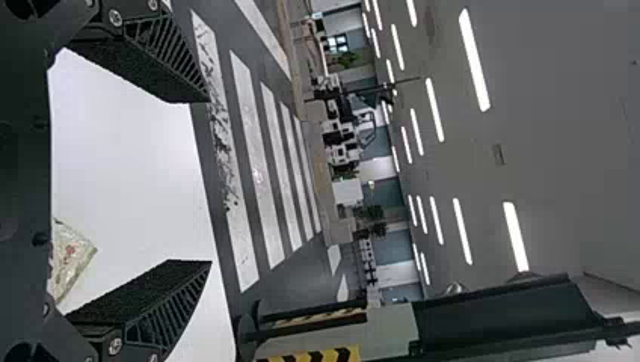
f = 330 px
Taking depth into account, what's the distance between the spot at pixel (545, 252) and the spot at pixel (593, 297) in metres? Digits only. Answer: 1.11
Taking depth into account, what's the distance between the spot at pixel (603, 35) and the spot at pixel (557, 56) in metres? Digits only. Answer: 0.46
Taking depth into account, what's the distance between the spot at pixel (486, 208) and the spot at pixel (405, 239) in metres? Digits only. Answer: 10.33
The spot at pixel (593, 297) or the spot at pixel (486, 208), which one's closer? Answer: spot at pixel (593, 297)
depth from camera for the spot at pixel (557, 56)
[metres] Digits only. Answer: 2.51
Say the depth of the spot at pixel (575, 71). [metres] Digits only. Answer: 2.34
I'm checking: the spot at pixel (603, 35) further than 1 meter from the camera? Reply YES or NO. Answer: YES
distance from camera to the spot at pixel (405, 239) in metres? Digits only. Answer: 14.69
